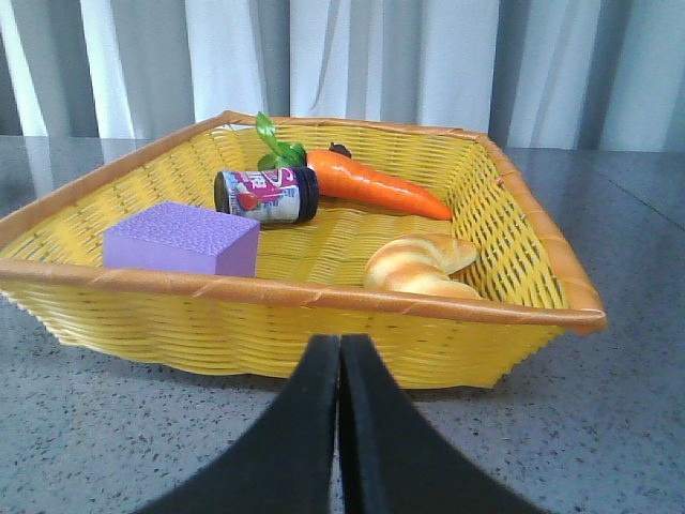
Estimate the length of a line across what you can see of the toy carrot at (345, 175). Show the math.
Actual size ≈ 18.1 cm
Opposite edges: (266, 143), (450, 218)
Size in the image = √((450 - 266)² + (218 - 143)²) = 199 px
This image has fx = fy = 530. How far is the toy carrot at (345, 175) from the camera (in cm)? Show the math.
Depth = focal length × actual size / size in the image = 530 × 18.1 / 199 = 48.2 cm
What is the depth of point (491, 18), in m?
0.663
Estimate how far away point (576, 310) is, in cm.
22.8
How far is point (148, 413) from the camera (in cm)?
26.4
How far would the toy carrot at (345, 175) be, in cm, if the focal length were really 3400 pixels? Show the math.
Depth = focal length × actual size / size in the image = 3400 × 18.1 / 199 = 309.2 cm
